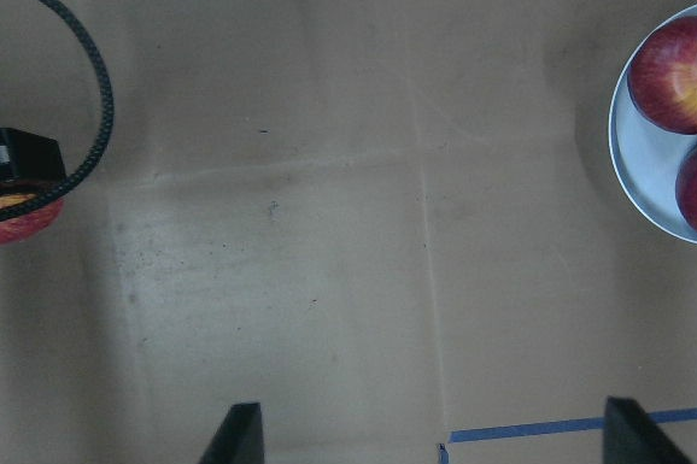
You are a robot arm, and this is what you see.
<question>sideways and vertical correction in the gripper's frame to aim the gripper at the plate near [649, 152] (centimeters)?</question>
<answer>The gripper should go 18.7 cm right and 7.7 cm up.</answer>
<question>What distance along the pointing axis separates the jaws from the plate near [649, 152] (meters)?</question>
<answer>Approx. 0.283 m.</answer>
